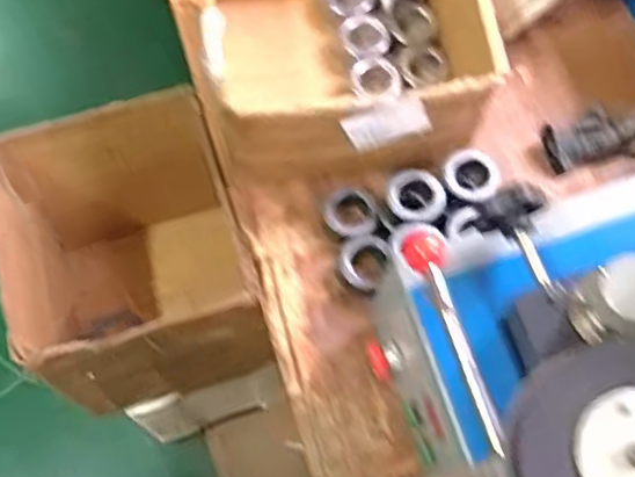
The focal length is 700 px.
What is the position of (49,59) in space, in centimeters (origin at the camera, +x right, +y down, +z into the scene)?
(-78.7, -52.0, 212.3)

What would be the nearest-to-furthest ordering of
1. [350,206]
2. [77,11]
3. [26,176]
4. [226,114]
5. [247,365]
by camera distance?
[226,114] < [350,206] < [26,176] < [247,365] < [77,11]

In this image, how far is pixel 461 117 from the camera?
0.818 meters

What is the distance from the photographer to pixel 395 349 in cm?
72.3

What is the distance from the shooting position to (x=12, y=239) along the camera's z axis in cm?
99.0

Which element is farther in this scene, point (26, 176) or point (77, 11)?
point (77, 11)

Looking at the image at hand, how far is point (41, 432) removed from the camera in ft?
4.817

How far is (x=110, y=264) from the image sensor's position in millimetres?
1174

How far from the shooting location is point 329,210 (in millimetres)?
880

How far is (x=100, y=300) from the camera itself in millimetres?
1169

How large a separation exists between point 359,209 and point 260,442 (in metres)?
0.688

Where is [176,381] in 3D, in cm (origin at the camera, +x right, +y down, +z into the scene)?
(-21.6, 22.2, 107.0)

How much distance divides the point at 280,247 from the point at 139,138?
0.829ft

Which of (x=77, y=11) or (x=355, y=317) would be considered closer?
(x=355, y=317)

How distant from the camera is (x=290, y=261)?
0.873m

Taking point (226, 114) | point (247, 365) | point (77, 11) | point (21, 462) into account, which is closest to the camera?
point (226, 114)

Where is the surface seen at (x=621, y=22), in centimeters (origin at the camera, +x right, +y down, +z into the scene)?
(44.9, -31.5, 103.5)

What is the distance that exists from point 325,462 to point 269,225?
30.6cm

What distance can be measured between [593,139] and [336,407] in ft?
1.615

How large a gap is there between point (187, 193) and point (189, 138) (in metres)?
0.188

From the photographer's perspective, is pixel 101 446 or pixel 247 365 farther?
pixel 101 446

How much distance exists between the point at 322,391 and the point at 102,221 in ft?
1.793

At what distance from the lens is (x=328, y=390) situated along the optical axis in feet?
2.572
